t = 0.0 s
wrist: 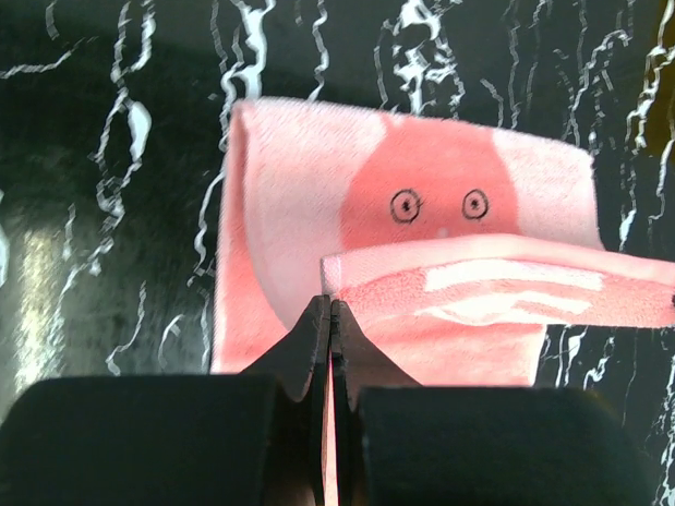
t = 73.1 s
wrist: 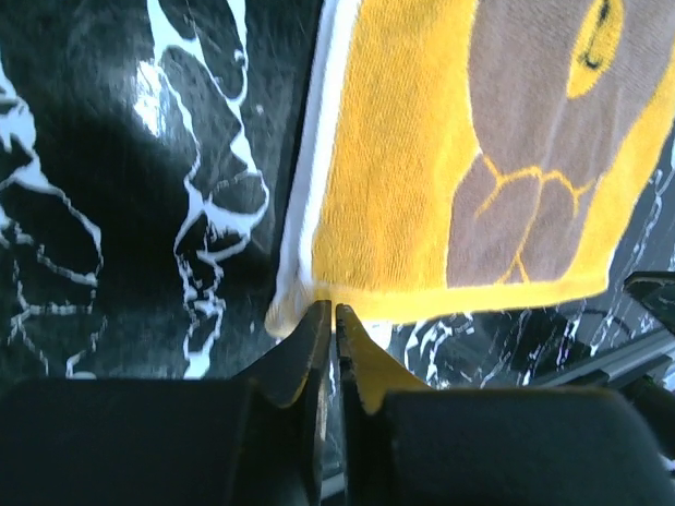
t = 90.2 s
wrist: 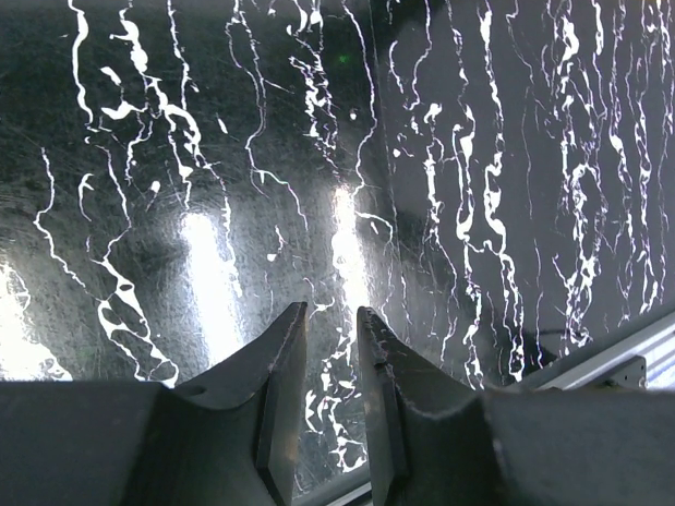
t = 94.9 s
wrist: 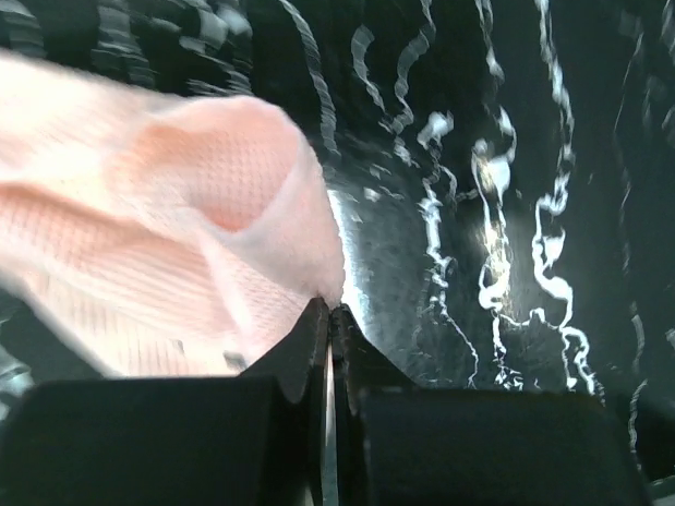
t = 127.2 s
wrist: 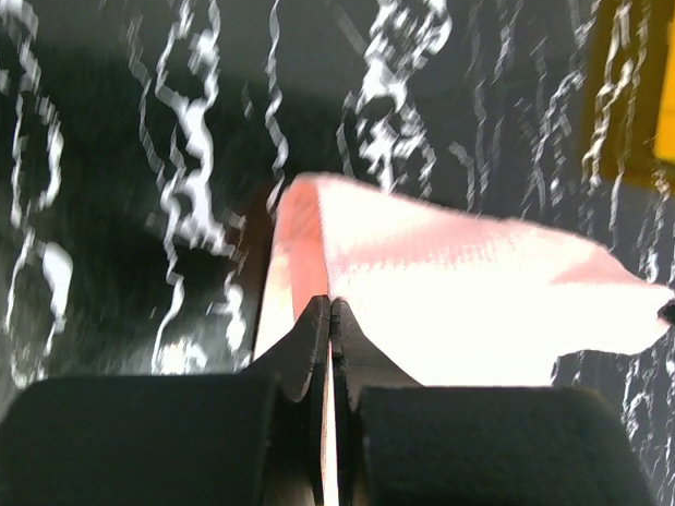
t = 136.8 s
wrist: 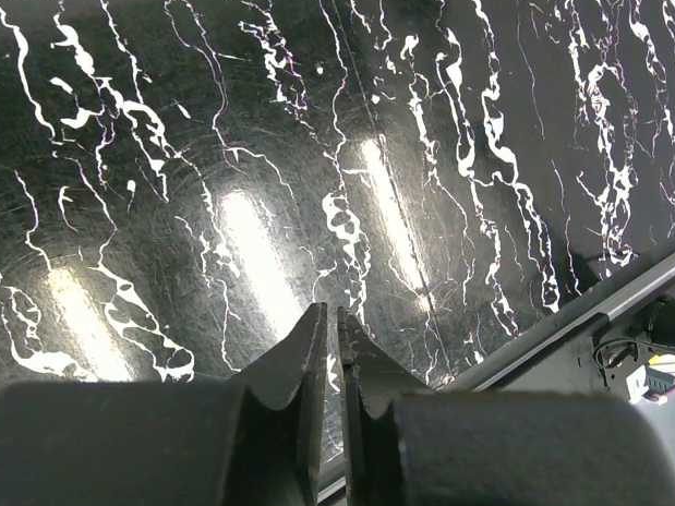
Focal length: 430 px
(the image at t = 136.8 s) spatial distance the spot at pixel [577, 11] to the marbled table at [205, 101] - 0.364m.
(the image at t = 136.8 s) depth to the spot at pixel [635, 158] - 0.461m.
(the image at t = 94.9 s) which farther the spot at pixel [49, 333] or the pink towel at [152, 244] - The spot at pixel [49, 333].
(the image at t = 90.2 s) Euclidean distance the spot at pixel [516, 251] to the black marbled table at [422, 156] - 0.154m.
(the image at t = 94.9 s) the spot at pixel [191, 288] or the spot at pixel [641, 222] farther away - The spot at pixel [641, 222].
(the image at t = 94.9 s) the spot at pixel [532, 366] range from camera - 0.285m.
